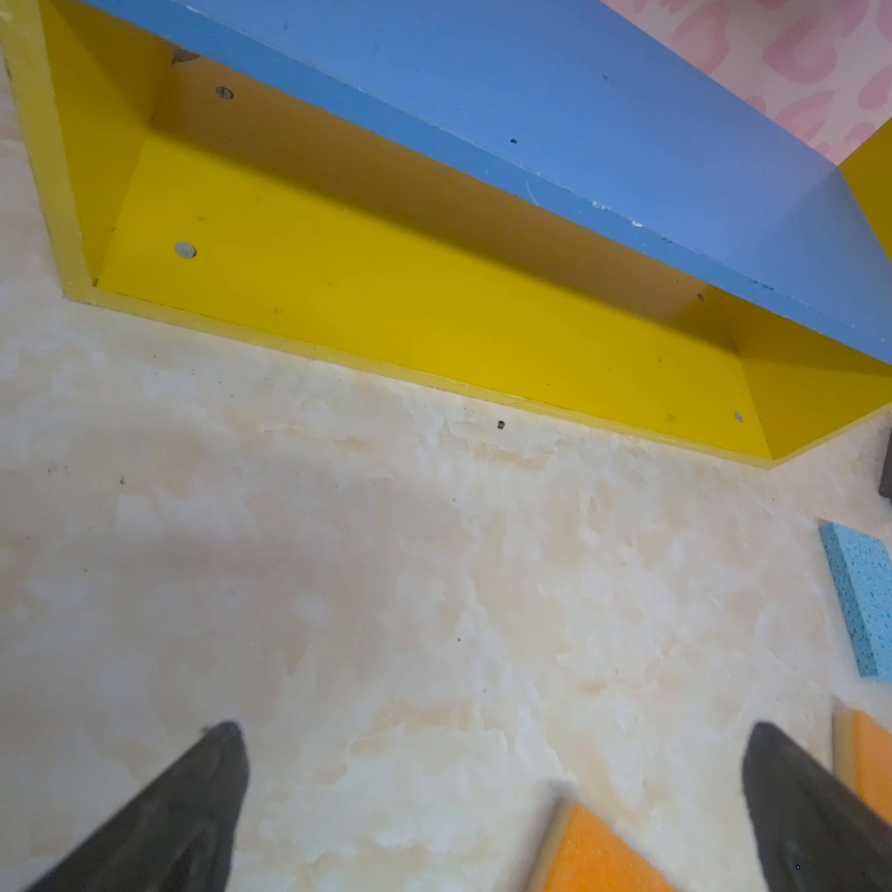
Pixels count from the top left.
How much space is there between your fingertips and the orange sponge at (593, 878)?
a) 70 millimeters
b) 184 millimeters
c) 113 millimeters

b

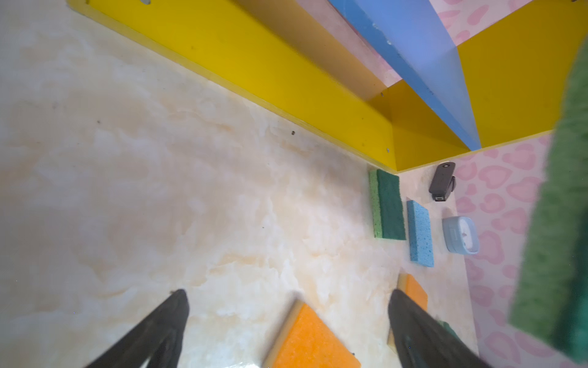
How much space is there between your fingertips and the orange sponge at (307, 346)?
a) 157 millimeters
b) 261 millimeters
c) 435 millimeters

a

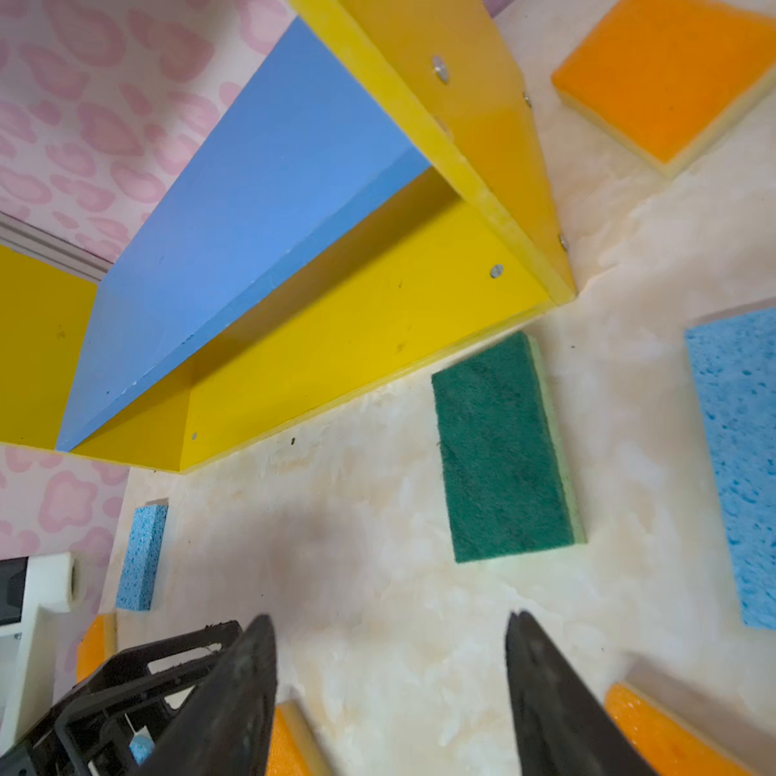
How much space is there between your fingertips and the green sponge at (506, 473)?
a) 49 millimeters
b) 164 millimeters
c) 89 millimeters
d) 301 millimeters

b

